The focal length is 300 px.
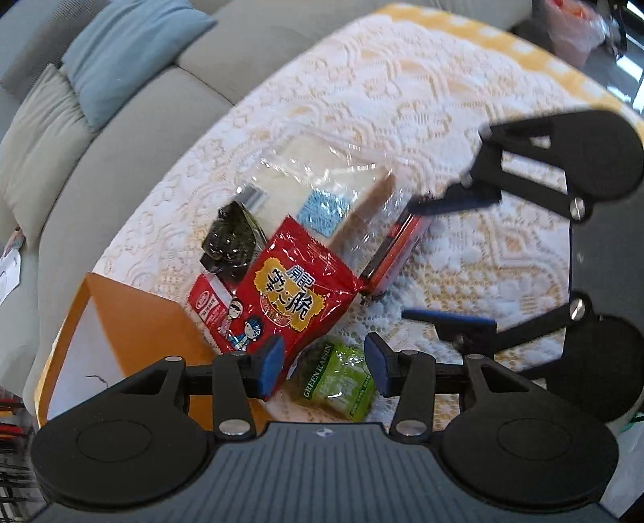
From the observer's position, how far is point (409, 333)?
0.206m

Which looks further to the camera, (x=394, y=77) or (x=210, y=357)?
(x=394, y=77)

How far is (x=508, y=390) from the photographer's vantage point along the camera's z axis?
0.234 ft

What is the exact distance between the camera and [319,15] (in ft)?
1.311

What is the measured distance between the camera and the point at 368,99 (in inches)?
11.31

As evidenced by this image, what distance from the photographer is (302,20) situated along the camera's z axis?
0.408 metres

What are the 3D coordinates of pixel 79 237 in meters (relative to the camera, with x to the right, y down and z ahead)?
(-0.492, -0.067, 0.455)

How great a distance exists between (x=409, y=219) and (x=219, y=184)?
0.225 metres

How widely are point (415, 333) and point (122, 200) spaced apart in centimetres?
49.4

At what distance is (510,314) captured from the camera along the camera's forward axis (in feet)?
0.602

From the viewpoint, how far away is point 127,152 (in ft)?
1.526

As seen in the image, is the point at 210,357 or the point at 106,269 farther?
the point at 106,269

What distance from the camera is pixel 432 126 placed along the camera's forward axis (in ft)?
0.823

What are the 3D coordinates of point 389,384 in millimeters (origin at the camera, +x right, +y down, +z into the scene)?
(22, 39, 97)

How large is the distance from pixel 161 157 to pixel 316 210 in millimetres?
346

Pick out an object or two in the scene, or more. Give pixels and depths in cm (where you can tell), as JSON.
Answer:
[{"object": "red snack bag", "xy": [290, 290], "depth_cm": 20.2}, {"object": "dark seaweed rice ball", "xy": [231, 237], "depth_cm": 25.7}, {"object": "red wrapped bar", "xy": [397, 250], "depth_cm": 20.3}, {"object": "lace-covered table", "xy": [402, 100]}, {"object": "plastic bag", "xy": [575, 28]}, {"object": "grey sofa", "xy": [141, 133], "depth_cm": 46.9}]

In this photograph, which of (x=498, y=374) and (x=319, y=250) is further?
(x=319, y=250)

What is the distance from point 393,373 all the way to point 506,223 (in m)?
0.173
